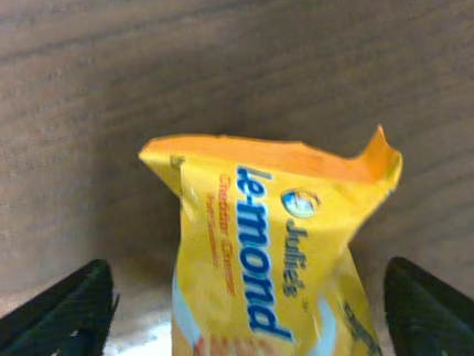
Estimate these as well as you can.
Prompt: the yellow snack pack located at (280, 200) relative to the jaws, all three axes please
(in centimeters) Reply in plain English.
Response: You'd move 0.8 cm right, 3.1 cm up and 0.6 cm back.

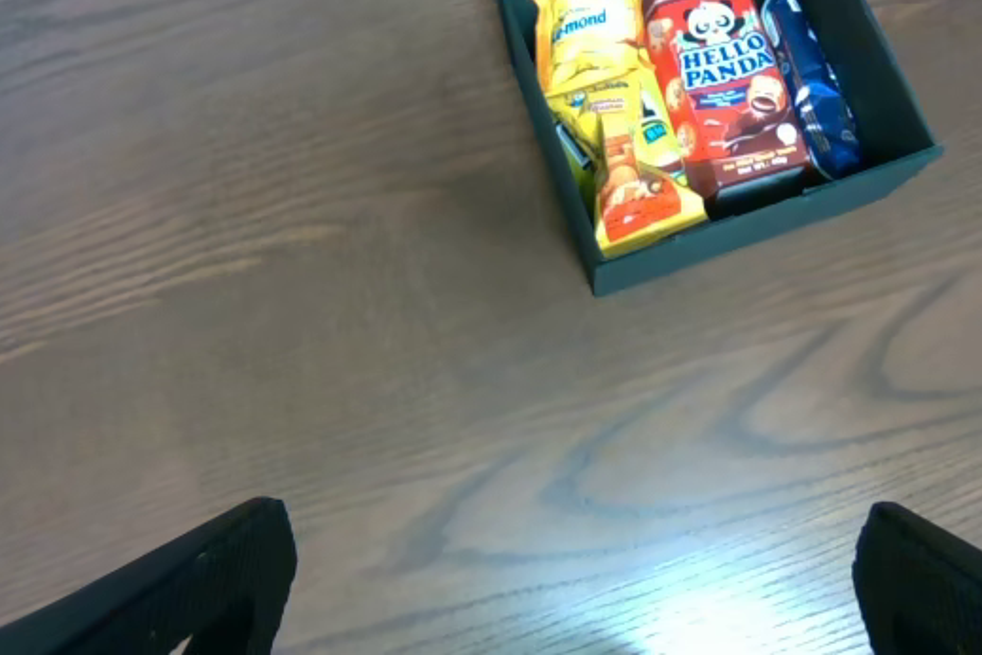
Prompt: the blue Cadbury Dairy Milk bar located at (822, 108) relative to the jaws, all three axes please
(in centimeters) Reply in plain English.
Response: You'd move 15.7 cm right, 2.0 cm up and 32.9 cm forward.

